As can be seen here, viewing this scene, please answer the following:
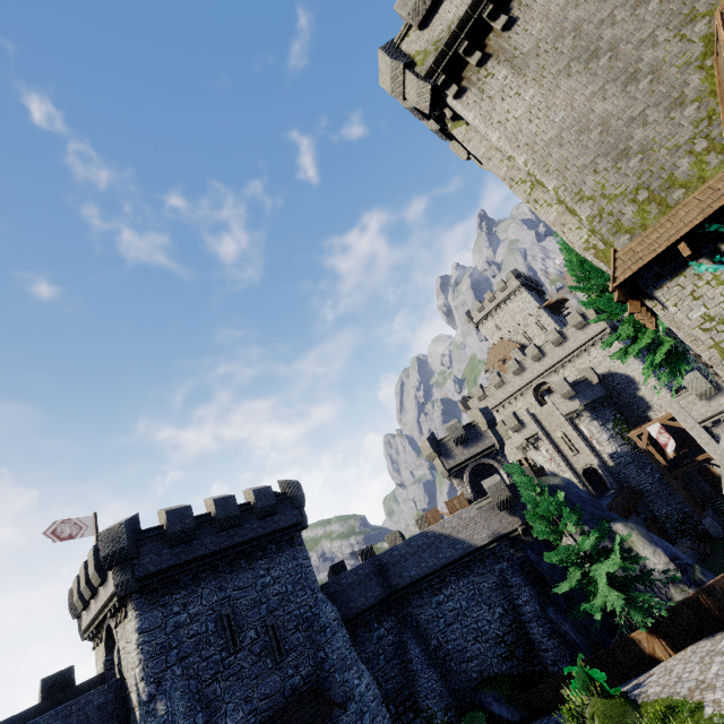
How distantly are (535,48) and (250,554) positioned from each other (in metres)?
26.6

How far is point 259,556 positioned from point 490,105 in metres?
25.0

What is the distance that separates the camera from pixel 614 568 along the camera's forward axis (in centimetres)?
1747

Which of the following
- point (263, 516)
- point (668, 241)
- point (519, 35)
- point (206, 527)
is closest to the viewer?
point (668, 241)

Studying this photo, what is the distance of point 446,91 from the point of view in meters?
14.3

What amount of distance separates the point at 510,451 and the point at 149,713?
43.4 meters

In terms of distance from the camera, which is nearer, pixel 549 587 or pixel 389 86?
pixel 389 86

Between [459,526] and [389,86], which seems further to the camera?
[459,526]

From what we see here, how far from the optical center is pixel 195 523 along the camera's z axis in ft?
64.6

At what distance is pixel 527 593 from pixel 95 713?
23614 mm

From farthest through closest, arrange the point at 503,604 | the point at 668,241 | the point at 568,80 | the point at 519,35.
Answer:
the point at 503,604
the point at 519,35
the point at 568,80
the point at 668,241

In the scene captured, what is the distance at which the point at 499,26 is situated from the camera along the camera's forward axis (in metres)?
12.8

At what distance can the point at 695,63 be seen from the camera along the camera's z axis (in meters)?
9.31

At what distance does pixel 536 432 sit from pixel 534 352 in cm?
1019

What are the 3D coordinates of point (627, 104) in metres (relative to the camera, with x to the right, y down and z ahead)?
(7.55, -7.32, 10.30)

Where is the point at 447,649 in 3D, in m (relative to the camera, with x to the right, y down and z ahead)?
(5.71, 19.26, 24.22)

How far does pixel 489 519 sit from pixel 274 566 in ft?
48.6

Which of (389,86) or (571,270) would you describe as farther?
(571,270)

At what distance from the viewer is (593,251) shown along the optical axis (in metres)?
11.7

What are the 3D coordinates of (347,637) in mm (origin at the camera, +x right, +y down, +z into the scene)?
(-837, 16313, 21438)

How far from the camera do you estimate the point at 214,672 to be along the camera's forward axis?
56.1 ft

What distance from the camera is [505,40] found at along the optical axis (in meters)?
12.9

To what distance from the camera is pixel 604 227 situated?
10586mm
